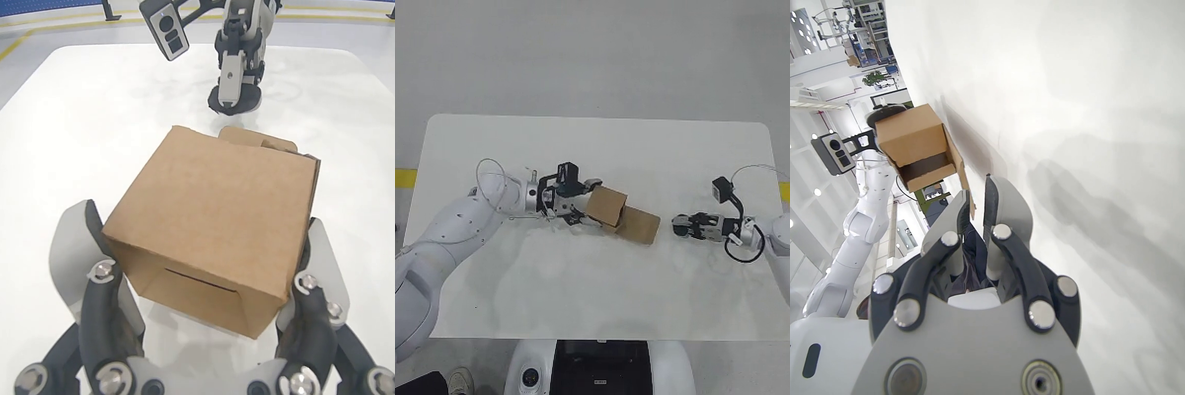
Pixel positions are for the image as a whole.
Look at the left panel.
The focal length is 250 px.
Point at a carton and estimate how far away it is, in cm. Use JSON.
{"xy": [211, 218], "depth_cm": 10.3}
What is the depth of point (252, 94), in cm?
28.6
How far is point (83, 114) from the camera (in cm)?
33.1
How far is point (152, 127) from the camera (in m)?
0.32
